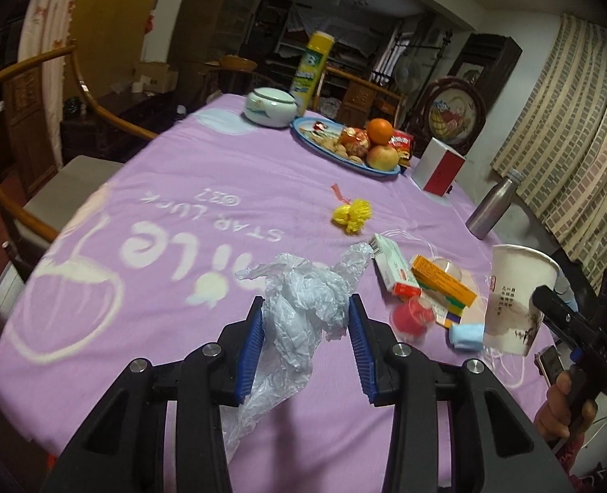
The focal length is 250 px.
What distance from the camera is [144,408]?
1.90 inches

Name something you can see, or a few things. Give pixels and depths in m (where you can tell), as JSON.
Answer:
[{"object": "fruit plate", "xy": [308, 140], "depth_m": 0.549}, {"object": "bench", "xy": [84, 186]}, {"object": "purple tablecloth", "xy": [186, 174], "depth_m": 0.338}, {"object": "crumpled bag", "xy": [304, 304]}]

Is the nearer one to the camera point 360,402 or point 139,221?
point 360,402

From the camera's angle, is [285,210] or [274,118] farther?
[274,118]

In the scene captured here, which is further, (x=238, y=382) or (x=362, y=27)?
(x=362, y=27)

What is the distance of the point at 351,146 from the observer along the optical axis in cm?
57.1

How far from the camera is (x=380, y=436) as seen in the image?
16.7 centimetres

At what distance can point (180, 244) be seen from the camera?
9.96 inches

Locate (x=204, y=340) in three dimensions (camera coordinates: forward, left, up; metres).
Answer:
(0.192, 0.085, -0.080)

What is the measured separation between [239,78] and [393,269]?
7.351 feet

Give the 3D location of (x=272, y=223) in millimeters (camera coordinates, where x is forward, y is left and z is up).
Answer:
(331, 41, 31)

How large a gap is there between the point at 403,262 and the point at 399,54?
146.61 inches

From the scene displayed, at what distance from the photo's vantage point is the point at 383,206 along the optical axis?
1.571 ft

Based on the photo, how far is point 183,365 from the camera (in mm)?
66

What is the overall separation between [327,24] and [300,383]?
546.0 centimetres

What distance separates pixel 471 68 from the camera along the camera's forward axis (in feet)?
4.31

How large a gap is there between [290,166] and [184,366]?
0.44m

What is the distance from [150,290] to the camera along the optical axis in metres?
0.20
